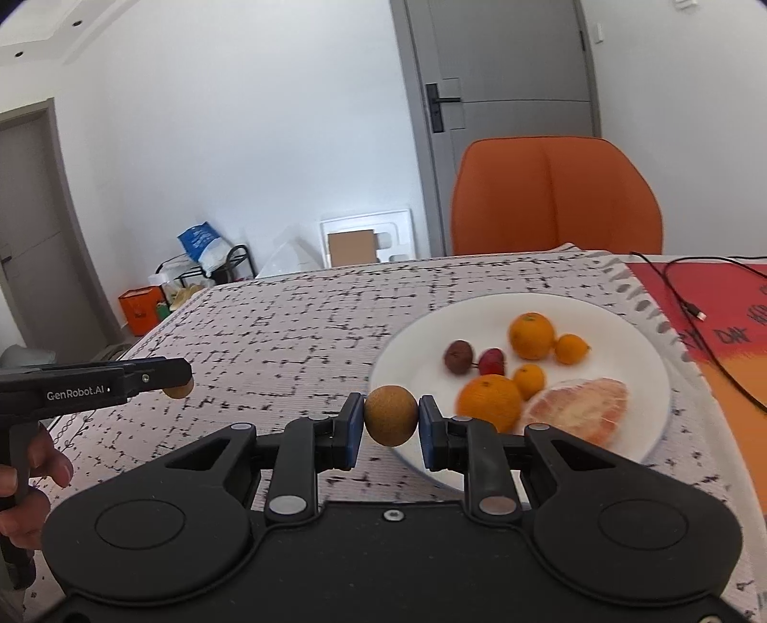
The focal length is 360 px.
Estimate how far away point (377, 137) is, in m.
1.517
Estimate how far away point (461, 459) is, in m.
0.092
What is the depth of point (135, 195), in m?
1.802
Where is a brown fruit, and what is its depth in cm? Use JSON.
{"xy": [390, 416], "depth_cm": 12.1}
